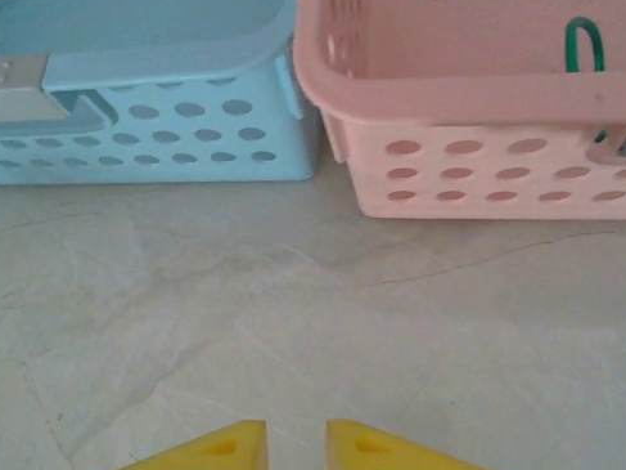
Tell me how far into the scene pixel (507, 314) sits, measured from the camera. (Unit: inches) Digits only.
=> 6.5
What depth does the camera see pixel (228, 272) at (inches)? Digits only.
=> 7.3
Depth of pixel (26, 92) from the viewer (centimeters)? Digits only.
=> 12.3
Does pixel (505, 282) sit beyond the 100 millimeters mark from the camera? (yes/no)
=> yes
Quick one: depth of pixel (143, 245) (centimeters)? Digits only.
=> 19.6
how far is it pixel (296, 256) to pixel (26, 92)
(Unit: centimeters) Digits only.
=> 9.9
